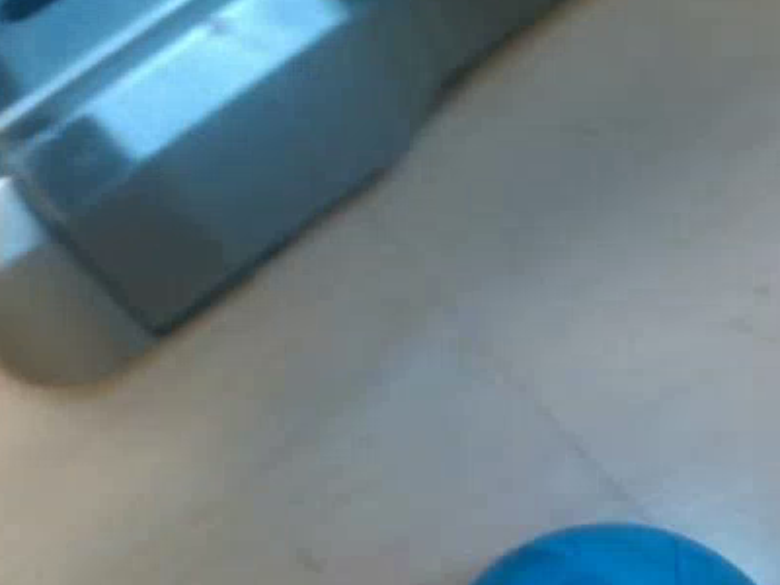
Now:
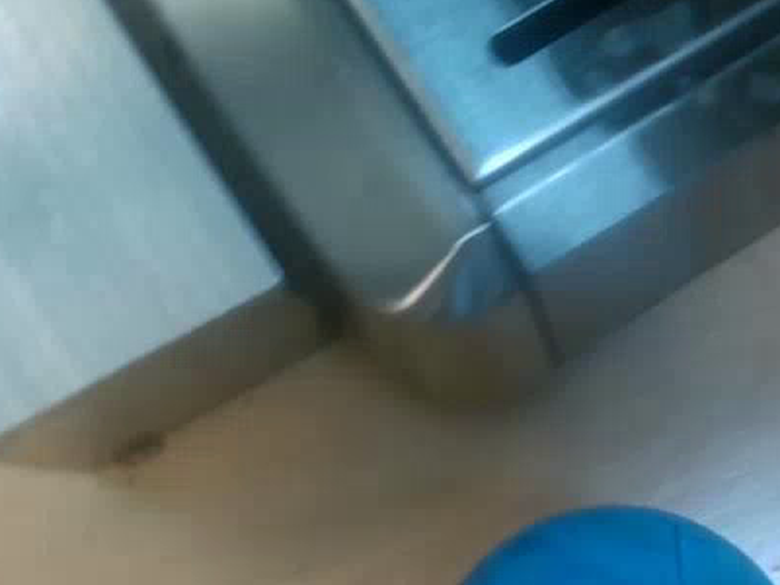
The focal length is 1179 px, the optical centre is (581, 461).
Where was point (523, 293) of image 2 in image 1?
[60, 242]
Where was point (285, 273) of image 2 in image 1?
out of view
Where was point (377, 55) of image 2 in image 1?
out of view
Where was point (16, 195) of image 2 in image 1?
out of view
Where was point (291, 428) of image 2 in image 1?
out of view
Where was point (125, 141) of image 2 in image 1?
out of view
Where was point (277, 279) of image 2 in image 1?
out of view
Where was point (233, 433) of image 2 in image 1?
out of view
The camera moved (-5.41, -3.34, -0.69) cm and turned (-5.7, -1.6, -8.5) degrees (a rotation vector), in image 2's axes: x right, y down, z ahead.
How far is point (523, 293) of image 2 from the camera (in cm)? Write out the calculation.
Match in image 1: (60, 242)
Lens distortion: small
With the camera's turn undone = (60, 242) rotated by (5.7, 1.6, 8.5) degrees = (133, 47)
Shift in x = 133 - 523 = -390 px
Pixels from centre = 133 - 581 = -448 px
Depth = (focal length * move right - pixels from centre * move ahead) / shift = (1179 * (-5.41) - (-448) * (-0.69)) / (-390) = (-6378.39 - 309.12) / (-390) = -6687.51 / (-390) = 17.1 cm
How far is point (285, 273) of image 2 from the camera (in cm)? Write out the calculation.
Match in image 1: out of view, so can't triangulate
Estimated depth: about 17.3 cm
